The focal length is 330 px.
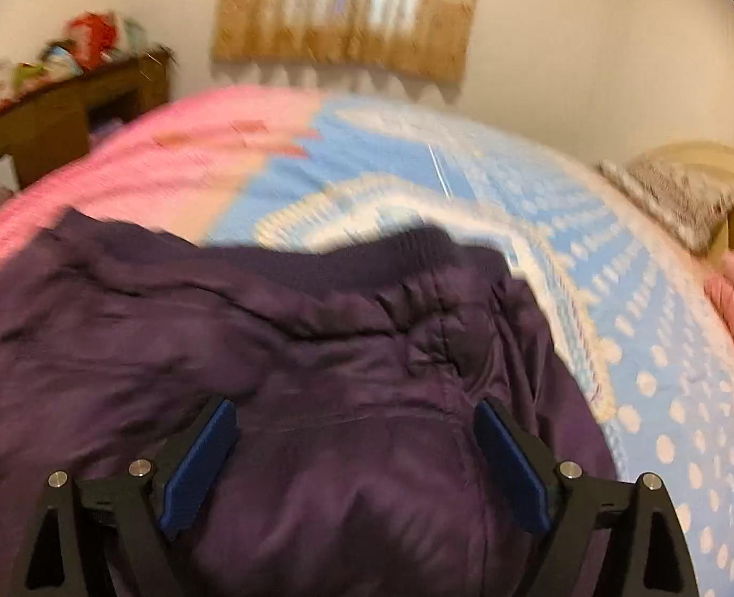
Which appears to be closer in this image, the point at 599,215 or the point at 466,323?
the point at 466,323

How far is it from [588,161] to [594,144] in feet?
0.467

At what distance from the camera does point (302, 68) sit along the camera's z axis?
5.091 ft

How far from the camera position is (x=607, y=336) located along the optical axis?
0.277 metres

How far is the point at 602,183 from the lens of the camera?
87.2 centimetres

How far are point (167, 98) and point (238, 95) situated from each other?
1.382 meters

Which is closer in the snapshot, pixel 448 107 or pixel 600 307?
pixel 600 307

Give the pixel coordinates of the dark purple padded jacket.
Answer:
(296,369)

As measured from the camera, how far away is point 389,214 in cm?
34.8

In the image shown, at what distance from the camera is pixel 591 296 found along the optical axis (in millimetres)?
321

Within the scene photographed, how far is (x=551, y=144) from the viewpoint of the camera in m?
1.751

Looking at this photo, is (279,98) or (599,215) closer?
(599,215)

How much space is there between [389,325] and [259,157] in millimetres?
367

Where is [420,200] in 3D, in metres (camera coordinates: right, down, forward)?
(0.068, -0.122, 0.391)

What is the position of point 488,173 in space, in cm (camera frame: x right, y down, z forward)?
(23.1, -23.8, 55.7)

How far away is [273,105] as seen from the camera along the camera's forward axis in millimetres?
696

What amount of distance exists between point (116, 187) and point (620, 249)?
796 millimetres

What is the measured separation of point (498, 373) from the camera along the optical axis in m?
0.160
